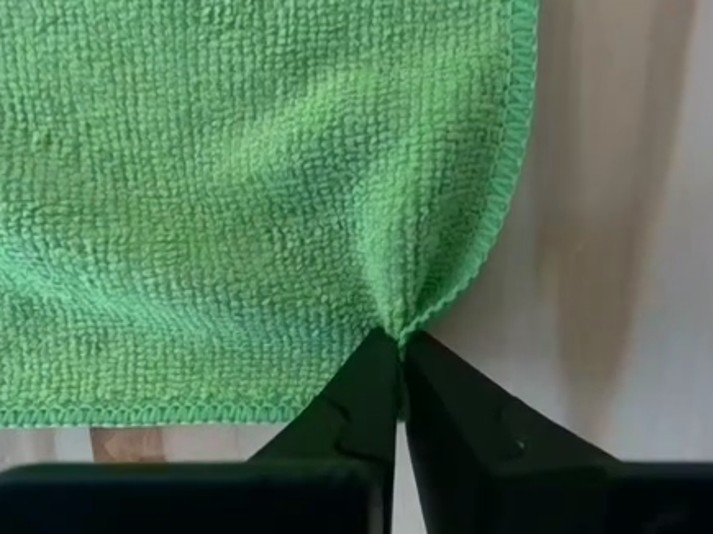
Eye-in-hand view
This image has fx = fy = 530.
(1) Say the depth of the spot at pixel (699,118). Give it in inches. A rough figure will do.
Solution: 4 inches.
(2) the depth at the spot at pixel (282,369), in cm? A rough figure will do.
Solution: 11 centimetres.
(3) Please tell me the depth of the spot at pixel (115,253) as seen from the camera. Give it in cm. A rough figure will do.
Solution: 10 centimetres.
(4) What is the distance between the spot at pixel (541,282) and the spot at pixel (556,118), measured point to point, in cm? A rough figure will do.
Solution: 3 centimetres.
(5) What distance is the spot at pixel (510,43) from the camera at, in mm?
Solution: 95 millimetres.
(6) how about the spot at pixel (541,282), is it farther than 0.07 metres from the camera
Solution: Yes.
